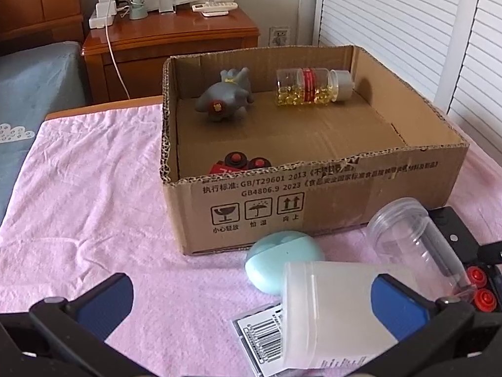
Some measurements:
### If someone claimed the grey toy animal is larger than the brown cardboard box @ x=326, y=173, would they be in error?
yes

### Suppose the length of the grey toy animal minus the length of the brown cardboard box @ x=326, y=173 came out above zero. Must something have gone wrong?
yes

